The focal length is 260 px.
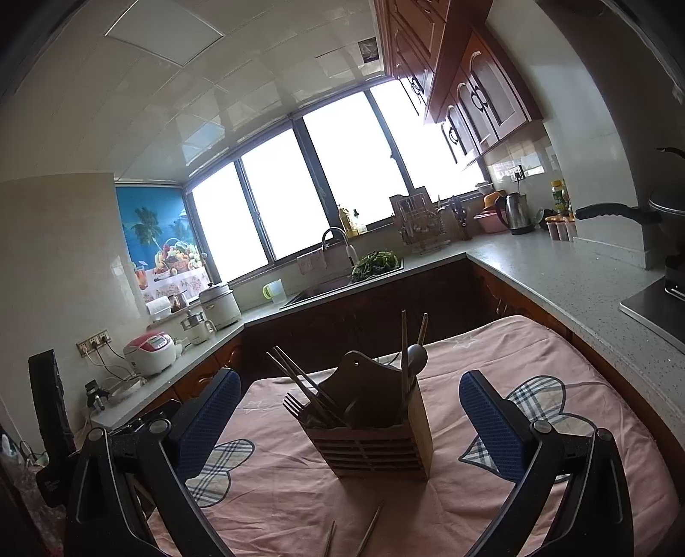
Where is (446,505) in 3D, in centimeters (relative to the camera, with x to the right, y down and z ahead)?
(11.8, 25.4, 22.4)

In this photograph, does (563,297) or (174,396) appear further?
(174,396)

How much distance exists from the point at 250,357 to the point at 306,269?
0.795 meters

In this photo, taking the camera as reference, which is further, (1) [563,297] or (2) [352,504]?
(1) [563,297]

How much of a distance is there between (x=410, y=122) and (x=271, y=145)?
4.051 feet

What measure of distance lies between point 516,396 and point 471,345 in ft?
0.710

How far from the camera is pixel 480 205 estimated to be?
1598 millimetres

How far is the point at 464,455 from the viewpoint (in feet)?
0.953

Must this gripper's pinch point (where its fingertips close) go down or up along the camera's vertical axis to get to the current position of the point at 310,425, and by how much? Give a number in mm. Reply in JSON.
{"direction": "down", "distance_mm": 134}

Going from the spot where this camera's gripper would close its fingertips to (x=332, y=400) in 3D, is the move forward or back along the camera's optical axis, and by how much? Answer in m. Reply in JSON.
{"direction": "forward", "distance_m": 0.225}

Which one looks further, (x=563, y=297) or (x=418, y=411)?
(x=563, y=297)

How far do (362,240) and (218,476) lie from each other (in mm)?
1736

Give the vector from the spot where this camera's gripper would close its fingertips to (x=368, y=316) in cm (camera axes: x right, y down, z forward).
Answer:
(11.1, 9.1, 134.2)

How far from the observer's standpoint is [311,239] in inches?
86.90

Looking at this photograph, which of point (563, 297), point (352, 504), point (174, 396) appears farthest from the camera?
point (174, 396)

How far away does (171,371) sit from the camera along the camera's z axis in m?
1.094

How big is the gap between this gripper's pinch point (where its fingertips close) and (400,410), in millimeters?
205

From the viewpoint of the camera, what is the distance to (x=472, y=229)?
1.601 m

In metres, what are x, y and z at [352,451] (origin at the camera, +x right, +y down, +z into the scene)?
(0.006, 0.204, 0.299)

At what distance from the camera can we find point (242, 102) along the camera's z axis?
4.648 ft

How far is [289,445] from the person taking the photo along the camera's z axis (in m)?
0.440

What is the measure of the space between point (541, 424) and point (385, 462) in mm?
285

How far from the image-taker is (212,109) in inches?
52.10

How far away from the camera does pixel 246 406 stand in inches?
25.09

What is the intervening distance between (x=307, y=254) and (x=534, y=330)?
1.745 meters

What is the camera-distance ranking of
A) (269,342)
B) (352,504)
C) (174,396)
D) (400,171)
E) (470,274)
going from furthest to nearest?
(400,171) → (269,342) → (470,274) → (174,396) → (352,504)

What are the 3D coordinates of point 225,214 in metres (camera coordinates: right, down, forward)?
(-1.190, -0.772, 2.288)
